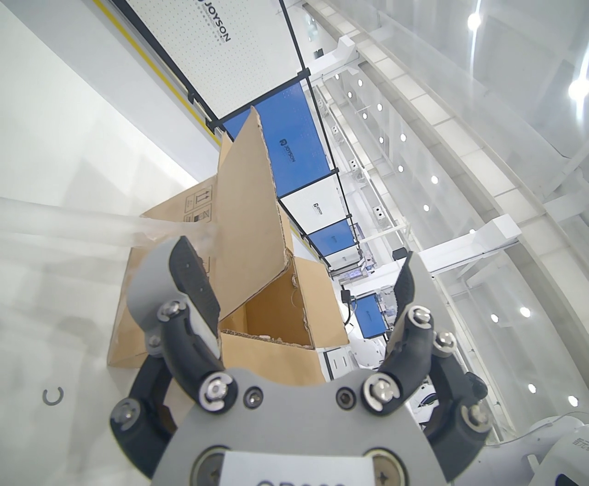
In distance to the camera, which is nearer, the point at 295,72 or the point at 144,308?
the point at 144,308

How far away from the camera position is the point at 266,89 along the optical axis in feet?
7.046

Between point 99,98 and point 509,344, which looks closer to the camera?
point 99,98

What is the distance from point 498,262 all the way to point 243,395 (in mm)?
6266

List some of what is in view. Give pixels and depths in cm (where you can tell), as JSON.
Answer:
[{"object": "box", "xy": [258, 222], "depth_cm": 19.0}, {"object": "small C-shaped ring", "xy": [52, 396]}]

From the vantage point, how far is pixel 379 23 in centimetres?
537.7

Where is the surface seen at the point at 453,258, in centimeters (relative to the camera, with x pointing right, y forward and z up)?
(329.5, 461.8, -32.7)

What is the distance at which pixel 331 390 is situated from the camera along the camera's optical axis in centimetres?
6.2

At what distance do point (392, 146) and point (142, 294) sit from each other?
7679mm

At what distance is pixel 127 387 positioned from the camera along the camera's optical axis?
0.252m

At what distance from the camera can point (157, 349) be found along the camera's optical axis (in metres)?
0.078

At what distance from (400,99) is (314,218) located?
4284 mm

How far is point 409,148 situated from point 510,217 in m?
3.118

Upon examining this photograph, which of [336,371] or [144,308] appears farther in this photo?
[336,371]

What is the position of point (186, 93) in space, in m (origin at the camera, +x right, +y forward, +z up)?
(-1.080, 2.007, 1.419)

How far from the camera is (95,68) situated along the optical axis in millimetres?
1117

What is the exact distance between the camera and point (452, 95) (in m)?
4.575

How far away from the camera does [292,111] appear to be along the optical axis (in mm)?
2402
